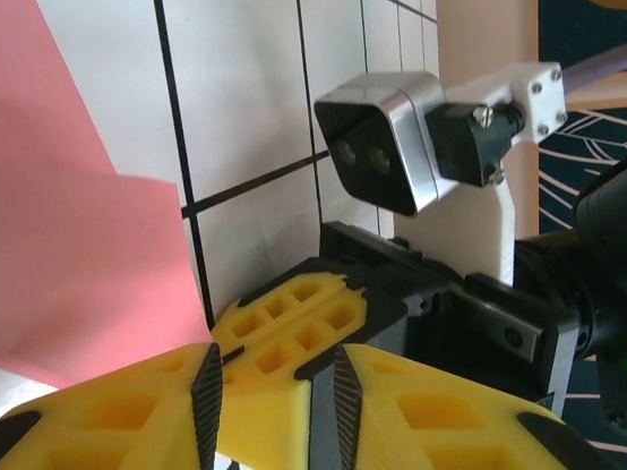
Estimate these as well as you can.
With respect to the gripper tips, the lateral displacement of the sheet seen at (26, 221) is 0.06 meters left.
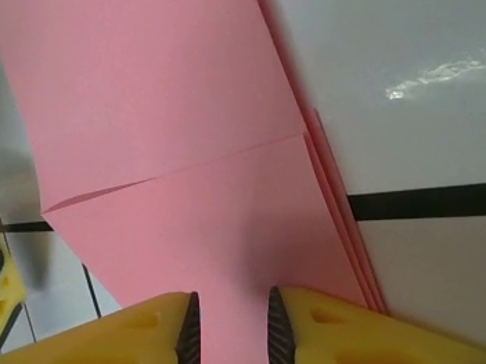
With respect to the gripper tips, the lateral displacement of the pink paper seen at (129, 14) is 0.02 meters left.
